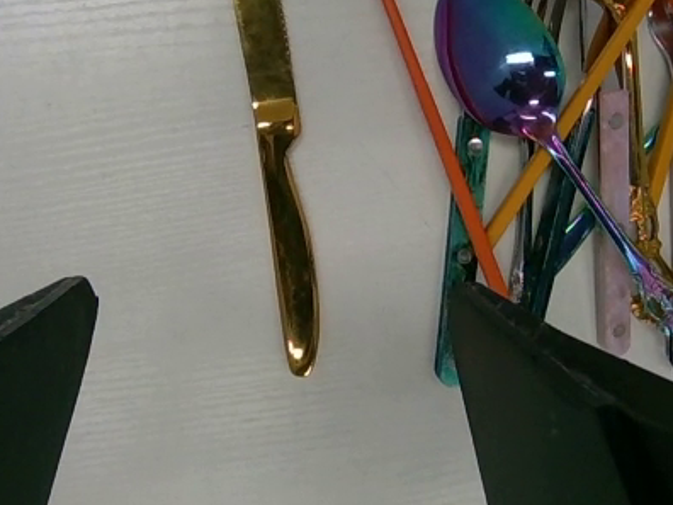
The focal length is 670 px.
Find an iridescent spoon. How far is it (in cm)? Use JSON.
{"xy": [500, 62], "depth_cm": 25.4}
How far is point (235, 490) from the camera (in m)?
0.29
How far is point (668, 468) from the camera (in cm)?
6.3
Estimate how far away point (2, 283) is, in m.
0.27
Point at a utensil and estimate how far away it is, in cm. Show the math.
Pixel: (259, 12)
Edges: (254, 107), (296, 101)
Size in pixels = sqrt((296 - 254)**2 + (107 - 101)**2) = 42 px
True size ~ 1.7 cm
Depth = focal length * true size / size in pixels = 670 * 1.7 / 42 = 27.1 cm
